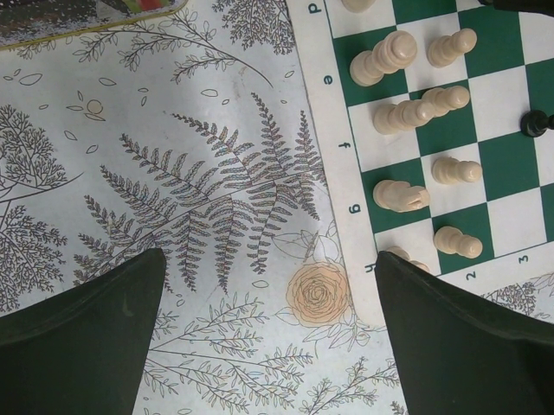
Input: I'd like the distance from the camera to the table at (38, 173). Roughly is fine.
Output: 19 centimeters
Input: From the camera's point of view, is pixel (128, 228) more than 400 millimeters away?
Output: No
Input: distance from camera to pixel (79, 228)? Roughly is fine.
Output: 20 centimeters
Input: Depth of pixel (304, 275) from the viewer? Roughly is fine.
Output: 22 centimeters
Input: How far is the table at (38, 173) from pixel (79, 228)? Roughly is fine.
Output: 3 centimeters
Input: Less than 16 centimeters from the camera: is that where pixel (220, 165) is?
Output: No
